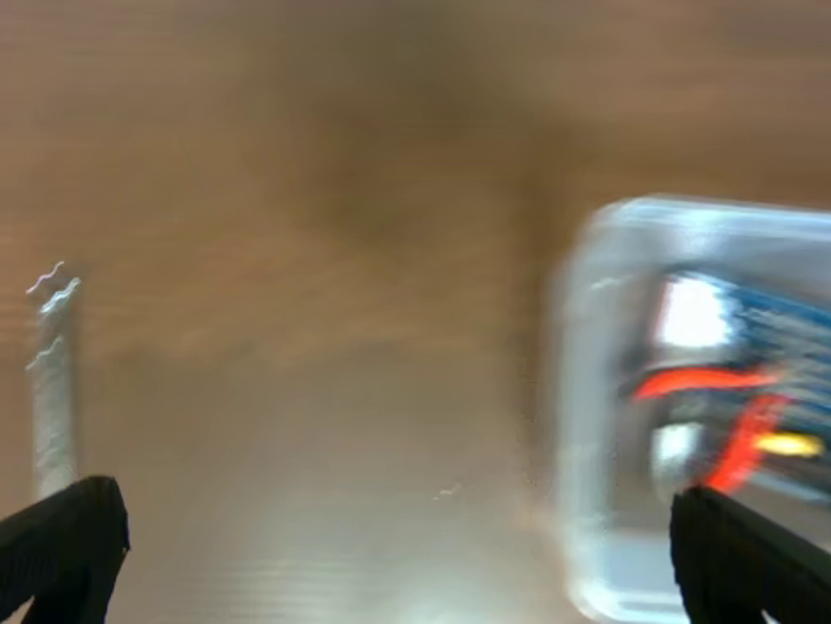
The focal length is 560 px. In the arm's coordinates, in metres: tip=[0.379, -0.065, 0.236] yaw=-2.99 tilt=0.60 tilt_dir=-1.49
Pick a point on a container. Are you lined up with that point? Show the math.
Container: at (798, 295)
Where the gripper would land if it went straight down: (377, 427)
Gap right in the image: about 0.264 m
Gap up in the image: about 0.083 m
Image right, in the arm's axes = (cos(yaw), sin(yaw)) = (cos(-2.99), sin(-2.99)) = (-0.989, -0.151)
Image up, in the arm's axes = (-sin(yaw), cos(yaw)) = (0.151, -0.989)
Move = gap right * image right + gap up * image up = 0.264 * (-0.989, -0.151) + 0.083 * (0.151, -0.989) = (-0.249, -0.122) m
New position = tip + move = (0.379, -0.065) + (-0.249, -0.122) = (0.130, -0.187) m
Distance to move = sqrt((-0.249)^2 + (-0.122)^2) = 0.277 m
Lined up (within 0.02 m)? 0.277 >= 0.02, so no
